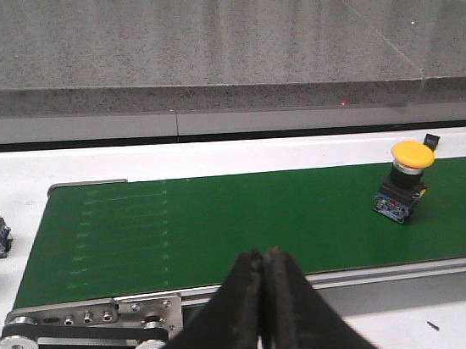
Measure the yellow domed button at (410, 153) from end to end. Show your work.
Actual size ≈ 3.7 cm
Endpoints: (393, 148), (433, 161)
Size in pixels = sqrt((433 - 393)^2 + (161 - 148)^2) = 42 px
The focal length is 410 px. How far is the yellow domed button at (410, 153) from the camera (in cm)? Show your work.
Depth = focal length * actual size / size in pixels = 410 * 3.7 / 42 = 36.1 cm
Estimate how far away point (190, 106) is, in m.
0.59
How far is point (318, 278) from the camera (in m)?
0.37
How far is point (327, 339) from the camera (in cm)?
6.9
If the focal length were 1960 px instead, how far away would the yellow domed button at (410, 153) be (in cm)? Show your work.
Depth = focal length * actual size / size in pixels = 1960 * 3.7 / 42 = 172.7 cm
